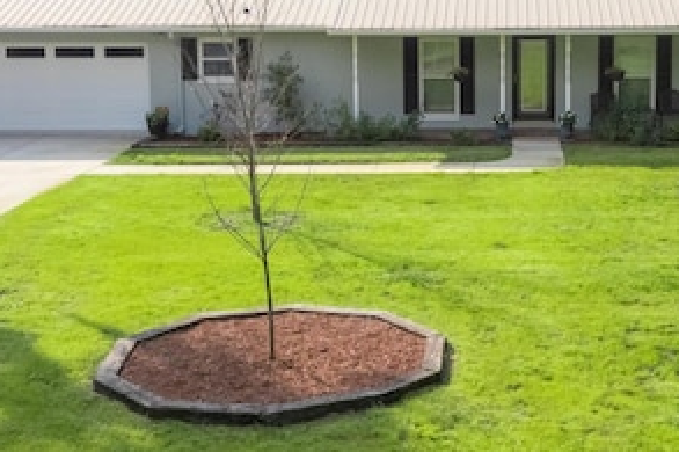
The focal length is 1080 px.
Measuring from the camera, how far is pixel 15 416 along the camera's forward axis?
6.80m

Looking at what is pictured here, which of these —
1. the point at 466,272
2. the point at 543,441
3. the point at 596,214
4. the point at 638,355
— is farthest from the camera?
the point at 596,214

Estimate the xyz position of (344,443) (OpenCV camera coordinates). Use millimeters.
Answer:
(35, 1213, 6209)

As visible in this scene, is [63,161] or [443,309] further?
[63,161]

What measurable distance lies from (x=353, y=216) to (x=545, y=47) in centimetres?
745

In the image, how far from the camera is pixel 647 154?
1566 centimetres

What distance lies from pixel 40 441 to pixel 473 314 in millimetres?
3438

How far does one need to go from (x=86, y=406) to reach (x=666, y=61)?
13173 mm

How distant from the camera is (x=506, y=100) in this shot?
58.9 ft

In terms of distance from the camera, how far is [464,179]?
1404 cm

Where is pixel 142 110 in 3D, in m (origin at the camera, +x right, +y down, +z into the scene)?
(-3.43, -2.04, 19.06)

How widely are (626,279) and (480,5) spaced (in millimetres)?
9238

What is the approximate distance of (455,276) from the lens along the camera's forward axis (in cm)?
948

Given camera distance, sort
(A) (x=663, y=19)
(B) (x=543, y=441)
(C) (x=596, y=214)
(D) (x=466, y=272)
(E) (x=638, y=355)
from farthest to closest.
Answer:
(A) (x=663, y=19), (C) (x=596, y=214), (D) (x=466, y=272), (E) (x=638, y=355), (B) (x=543, y=441)

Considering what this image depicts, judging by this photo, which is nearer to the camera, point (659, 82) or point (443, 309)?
point (443, 309)

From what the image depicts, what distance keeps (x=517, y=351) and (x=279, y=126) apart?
10705 mm

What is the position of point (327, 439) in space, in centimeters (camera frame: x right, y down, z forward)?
(-6, 120, 628)

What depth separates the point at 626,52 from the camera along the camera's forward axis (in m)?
17.5

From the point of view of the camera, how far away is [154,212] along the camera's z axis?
1267 centimetres

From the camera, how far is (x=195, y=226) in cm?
1188

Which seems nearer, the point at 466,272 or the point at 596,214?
the point at 466,272

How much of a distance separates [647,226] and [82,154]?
948cm

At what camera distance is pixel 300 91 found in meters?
18.2
